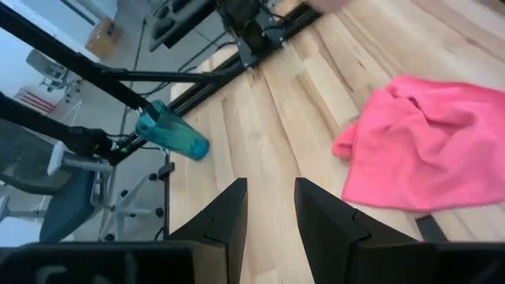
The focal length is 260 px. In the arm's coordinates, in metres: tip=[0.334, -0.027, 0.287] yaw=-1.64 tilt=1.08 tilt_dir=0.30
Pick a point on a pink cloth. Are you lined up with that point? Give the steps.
Pink cloth: at (423, 145)
Where the gripper would land if lowered straight down: (397, 274)
Error right in the picture ~ 0.079 m
Error up in the picture ~ 0.144 m
Picture right, in the arm's axes = (cos(yaw), sin(yaw)) = (cos(-1.64), sin(-1.64)) = (-0.069, -0.998)
Picture up, in the arm's axes = (-sin(yaw), cos(yaw)) = (0.998, -0.069)
Move = error right * picture right + error up * picture up = 0.079 * (-0.069, -0.998) + 0.144 * (0.998, -0.069) = (0.138, -0.089) m
Goal = tip + move = (0.334, -0.027) + (0.138, -0.089) = (0.472, -0.116) m
Distance to move = sqrt(0.138**2 + (-0.089)**2) = 0.164 m
Lined up (within 0.02 m)? 0.164 >= 0.02, so no
